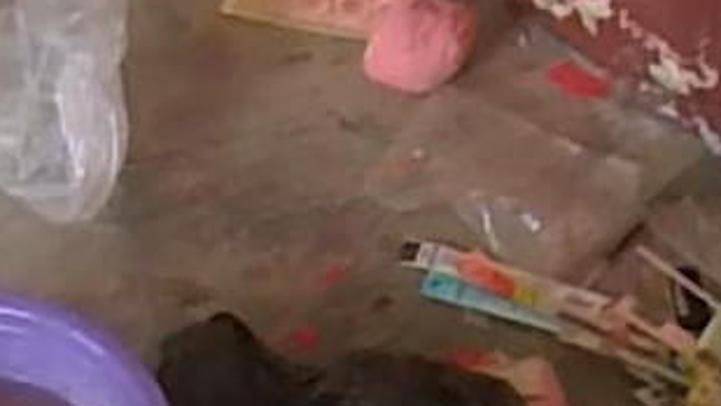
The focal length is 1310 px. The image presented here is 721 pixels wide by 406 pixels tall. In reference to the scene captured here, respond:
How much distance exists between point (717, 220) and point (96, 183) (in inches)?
19.69

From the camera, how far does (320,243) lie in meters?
1.039

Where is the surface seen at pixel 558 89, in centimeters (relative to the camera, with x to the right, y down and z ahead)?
(18.1, -10.4, 119.1)

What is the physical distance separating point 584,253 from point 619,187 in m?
0.081

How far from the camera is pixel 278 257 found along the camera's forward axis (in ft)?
3.379

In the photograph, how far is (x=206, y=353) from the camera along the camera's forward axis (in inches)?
34.76

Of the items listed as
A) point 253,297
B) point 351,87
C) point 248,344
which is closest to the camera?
point 248,344

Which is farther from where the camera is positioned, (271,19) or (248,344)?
(271,19)

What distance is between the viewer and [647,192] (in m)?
1.078

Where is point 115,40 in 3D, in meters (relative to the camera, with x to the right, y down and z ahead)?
(-0.202, -0.134, 1.076)

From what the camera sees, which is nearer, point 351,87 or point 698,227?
point 698,227

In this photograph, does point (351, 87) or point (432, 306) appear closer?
point (432, 306)

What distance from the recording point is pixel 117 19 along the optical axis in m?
1.073

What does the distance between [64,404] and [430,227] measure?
333 millimetres

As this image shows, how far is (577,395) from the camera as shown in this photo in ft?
3.014

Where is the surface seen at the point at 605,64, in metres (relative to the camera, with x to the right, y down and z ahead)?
(0.225, -0.127, 1.191)

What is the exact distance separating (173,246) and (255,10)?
0.990ft

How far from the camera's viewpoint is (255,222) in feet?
3.441

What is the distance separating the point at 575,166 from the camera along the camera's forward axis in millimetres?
1099

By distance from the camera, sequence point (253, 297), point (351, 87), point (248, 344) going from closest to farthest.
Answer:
point (248, 344) < point (253, 297) < point (351, 87)

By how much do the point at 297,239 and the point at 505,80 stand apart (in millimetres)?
276

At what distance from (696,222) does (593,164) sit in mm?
101

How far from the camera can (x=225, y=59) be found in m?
1.188
